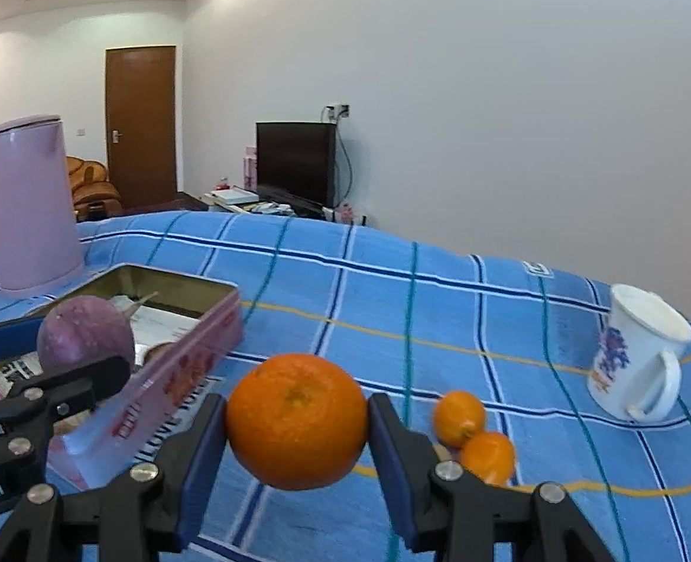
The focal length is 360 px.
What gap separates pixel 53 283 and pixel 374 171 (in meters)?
1.582

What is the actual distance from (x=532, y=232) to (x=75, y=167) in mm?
4051

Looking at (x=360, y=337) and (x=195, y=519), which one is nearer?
(x=195, y=519)

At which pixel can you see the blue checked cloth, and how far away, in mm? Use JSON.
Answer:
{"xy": [511, 332], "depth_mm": 347}

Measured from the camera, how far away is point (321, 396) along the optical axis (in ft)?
0.334

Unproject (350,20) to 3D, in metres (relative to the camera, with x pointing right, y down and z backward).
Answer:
(0.081, -1.399, -1.582)

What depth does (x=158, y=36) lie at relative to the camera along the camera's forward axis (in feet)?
10.735

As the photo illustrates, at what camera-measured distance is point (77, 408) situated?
0.319 ft

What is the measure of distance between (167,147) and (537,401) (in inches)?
185.29

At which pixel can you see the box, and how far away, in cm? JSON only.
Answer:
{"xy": [185, 372], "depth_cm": 22.8}

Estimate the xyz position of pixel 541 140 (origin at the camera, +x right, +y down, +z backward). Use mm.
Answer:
(708, -504, -1088)

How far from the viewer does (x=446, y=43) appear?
1.249m

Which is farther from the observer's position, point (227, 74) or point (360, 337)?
point (227, 74)

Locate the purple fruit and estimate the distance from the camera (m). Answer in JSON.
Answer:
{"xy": [86, 337], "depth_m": 0.120}

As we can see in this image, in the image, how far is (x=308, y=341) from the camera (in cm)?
31.1

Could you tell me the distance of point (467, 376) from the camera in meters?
0.291

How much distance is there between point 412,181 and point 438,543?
162.7cm

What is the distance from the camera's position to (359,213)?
1.877 metres

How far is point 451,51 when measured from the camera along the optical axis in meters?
1.242

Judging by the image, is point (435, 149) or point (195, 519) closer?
point (195, 519)
